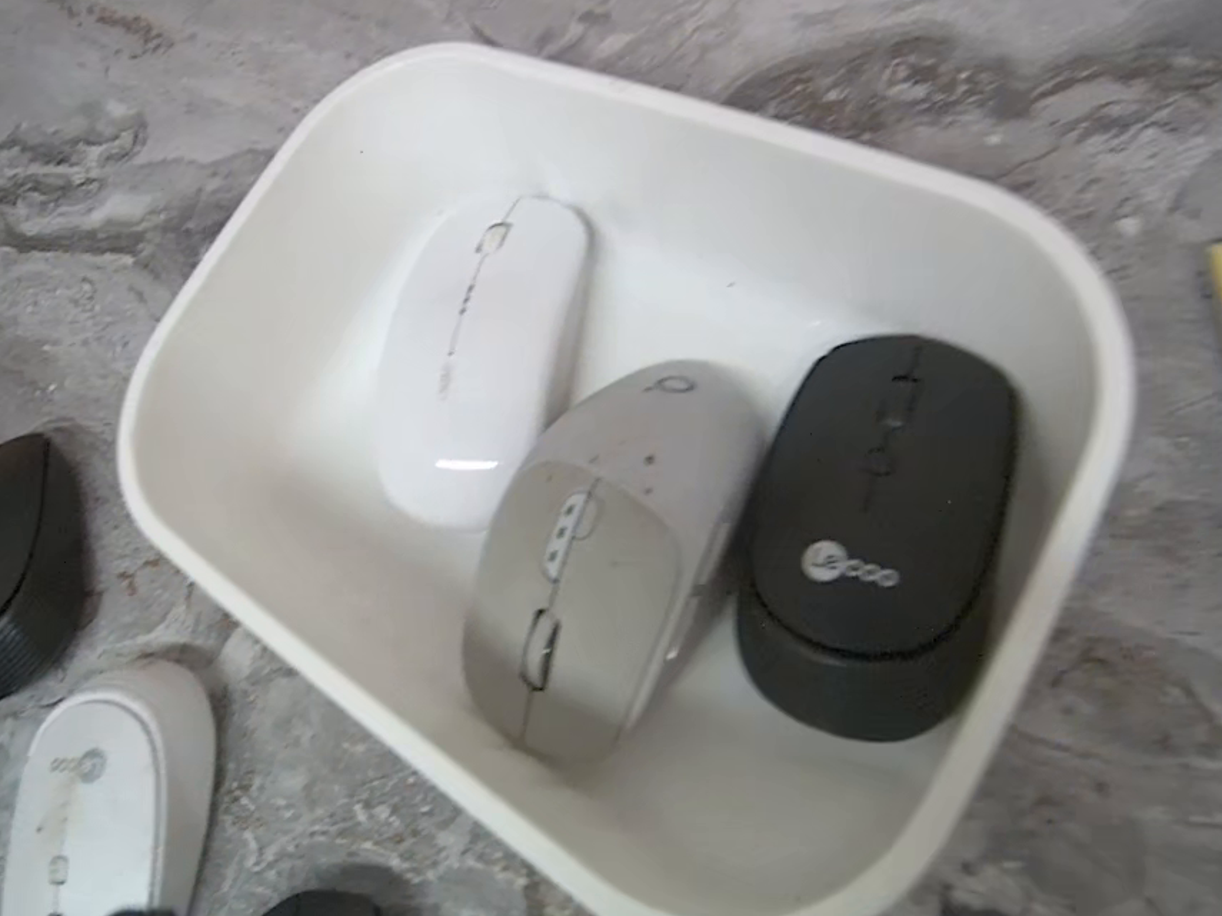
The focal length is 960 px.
The estimated width of the grey mouse at (603, 576) is 6.3 cm.
Measured along its longest side, the white mouse at (489, 296) is about 10.9 cm.
The white mouse at (489, 296) has a width of 5.9 cm.
Between the grey mouse at (603, 576) and the white mouse at (489, 296), the more distant from the lens is the white mouse.
Taking its longest dimension, the grey mouse at (603, 576) measures about 10.9 cm.
The 3D distance between the white mouse at (489, 296) and the grey mouse at (603, 576) comes to 10.0 cm.
